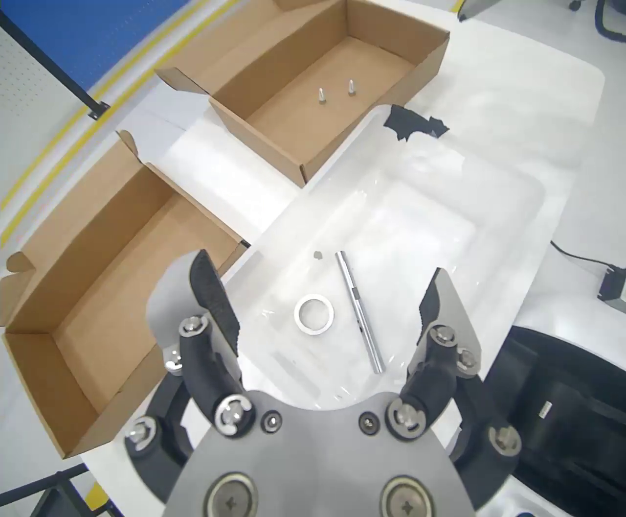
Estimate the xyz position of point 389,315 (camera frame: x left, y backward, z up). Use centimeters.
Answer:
(-9.9, -29.1, -6.9)

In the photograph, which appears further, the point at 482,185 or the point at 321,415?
the point at 482,185

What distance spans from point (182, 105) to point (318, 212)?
1.586 m

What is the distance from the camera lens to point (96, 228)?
1.069ft

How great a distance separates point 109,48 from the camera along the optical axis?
1310 mm

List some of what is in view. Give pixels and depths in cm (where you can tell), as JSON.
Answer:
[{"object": "metal ring", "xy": [314, 314]}, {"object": "slim steel rod", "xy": [359, 310], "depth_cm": 29.3}, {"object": "clear plastic tray", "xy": [441, 206]}]

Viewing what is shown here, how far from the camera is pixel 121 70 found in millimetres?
1447

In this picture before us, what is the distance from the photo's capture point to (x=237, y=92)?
38.3 centimetres

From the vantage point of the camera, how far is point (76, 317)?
34.3cm

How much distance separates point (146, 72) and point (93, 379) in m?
2.133

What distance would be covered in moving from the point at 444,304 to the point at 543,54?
0.595 m

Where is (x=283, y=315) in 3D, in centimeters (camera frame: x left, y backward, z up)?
(3.5, -30.8, -7.2)

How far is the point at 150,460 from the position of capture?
0.061 m

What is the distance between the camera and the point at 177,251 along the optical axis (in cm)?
35.3

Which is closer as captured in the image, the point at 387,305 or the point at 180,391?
the point at 180,391

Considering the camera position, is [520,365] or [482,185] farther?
[520,365]

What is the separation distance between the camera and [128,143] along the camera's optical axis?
14.16 inches

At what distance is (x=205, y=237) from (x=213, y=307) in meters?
0.287
